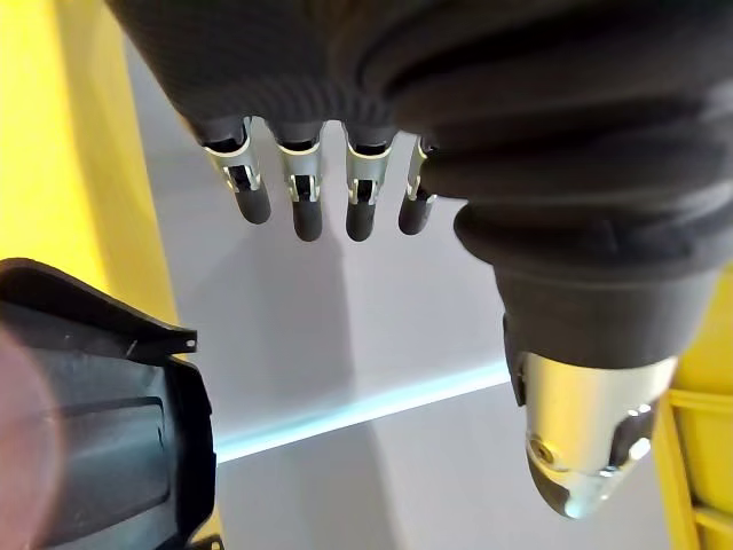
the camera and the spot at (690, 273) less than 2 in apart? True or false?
false
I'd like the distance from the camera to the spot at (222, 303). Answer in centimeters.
70 cm
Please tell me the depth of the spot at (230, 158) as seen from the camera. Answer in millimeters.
124 mm
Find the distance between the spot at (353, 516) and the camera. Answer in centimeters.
69 cm
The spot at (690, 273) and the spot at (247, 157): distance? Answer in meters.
0.14 m
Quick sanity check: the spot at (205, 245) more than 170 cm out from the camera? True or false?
false
